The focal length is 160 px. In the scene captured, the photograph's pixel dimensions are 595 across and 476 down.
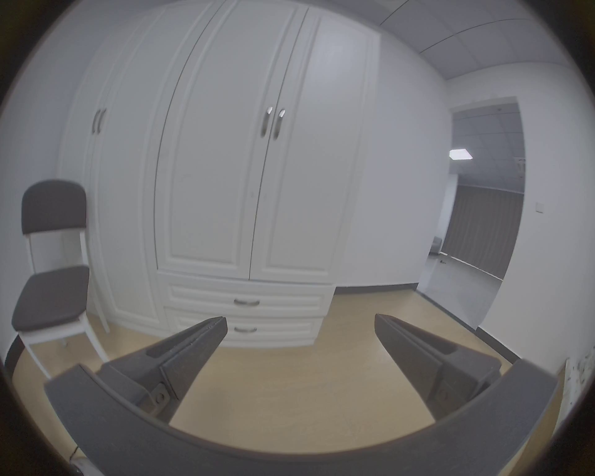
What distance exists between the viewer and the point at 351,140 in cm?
56.5

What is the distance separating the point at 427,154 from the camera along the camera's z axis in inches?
50.23

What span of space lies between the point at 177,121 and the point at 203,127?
0.356 ft

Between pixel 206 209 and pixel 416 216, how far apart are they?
1.84m

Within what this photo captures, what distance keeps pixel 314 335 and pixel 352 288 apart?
81.9 cm

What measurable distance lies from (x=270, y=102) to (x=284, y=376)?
3.820 feet

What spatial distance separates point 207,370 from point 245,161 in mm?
921

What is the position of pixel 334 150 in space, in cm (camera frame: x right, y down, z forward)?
(14.2, -33.9, 56.5)

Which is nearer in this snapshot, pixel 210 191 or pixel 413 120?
pixel 210 191

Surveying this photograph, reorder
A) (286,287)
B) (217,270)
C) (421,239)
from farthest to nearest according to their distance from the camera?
(421,239), (286,287), (217,270)

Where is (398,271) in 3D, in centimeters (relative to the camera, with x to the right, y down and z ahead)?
(114.4, 37.3, 161.8)

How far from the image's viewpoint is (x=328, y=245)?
678mm

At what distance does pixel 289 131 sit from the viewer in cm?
51.0

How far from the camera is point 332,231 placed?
26.13 inches

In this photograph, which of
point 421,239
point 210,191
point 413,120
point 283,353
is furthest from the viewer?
point 421,239

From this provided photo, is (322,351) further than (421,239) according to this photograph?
No

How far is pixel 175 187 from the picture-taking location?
0.47 metres

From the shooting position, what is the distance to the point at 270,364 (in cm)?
68.5

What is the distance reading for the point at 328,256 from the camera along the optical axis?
69.3 cm

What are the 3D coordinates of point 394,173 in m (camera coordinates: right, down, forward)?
(0.861, -0.575, 1.241)

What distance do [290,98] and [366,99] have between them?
332 mm

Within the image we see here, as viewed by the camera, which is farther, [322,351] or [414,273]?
[414,273]

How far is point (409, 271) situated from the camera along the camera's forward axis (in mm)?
1681
